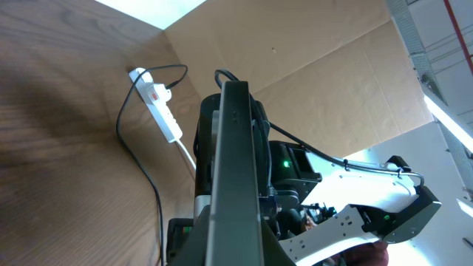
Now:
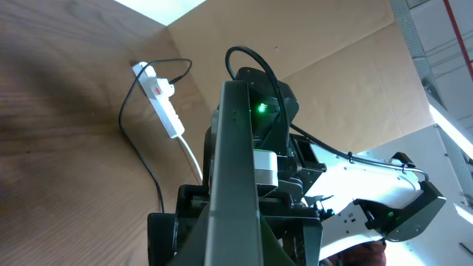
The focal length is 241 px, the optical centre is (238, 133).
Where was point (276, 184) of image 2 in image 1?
moved
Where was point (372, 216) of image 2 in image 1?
[369, 219]
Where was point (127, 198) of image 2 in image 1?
[125, 204]
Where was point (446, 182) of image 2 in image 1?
[448, 177]
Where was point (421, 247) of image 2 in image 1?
[425, 243]
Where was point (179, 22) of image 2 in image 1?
[176, 25]
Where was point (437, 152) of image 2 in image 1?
[439, 148]
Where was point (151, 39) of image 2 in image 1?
[147, 44]
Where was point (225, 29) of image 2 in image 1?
[222, 31]
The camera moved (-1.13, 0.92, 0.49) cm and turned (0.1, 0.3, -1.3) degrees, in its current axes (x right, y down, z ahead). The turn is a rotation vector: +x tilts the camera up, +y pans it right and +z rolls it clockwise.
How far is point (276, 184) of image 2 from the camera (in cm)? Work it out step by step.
Match in image 1: it moved, so can't triangulate
Depth: about 15.1 cm
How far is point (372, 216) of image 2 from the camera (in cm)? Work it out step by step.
Match in image 1: (369, 219)
Lens distortion: small
Corrected for the turn = (369, 219) rotated by (-0.1, -0.3, 1.3) degrees = (365, 222)
Shift in x = 365 - 372 = -7 px, too small to triangulate
Depth: about 40.0 cm
